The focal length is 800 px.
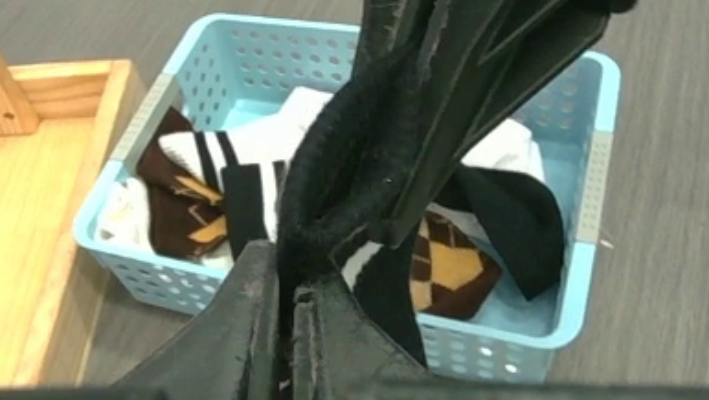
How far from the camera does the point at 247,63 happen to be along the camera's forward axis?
59.6 centimetres

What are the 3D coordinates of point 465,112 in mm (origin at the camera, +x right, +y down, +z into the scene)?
(22, -18, 162)

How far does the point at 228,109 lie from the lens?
0.61m

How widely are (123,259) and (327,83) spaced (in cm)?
21.0

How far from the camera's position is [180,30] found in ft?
2.28

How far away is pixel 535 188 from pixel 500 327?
9.3 centimetres

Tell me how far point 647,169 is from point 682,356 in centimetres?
13.6

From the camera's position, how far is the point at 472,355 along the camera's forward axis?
0.43 meters

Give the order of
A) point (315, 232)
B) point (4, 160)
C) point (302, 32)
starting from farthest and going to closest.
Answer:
point (4, 160), point (302, 32), point (315, 232)

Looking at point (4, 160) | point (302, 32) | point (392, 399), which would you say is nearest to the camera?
point (392, 399)

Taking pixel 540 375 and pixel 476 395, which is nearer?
pixel 476 395

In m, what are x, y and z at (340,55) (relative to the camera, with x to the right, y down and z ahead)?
(-0.011, -0.103, 0.563)

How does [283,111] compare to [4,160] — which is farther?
[4,160]

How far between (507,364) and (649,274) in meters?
0.13

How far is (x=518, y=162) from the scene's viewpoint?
0.53 metres

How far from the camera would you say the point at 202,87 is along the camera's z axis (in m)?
0.58

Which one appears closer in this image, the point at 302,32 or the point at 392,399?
the point at 392,399

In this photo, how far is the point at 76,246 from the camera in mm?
497

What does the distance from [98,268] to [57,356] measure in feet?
0.24

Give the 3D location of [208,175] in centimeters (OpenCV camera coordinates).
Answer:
(-9.9, -1.7, 53.1)

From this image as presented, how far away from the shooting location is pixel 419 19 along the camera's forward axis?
147mm

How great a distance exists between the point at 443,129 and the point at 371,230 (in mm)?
24

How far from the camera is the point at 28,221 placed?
22.70 inches
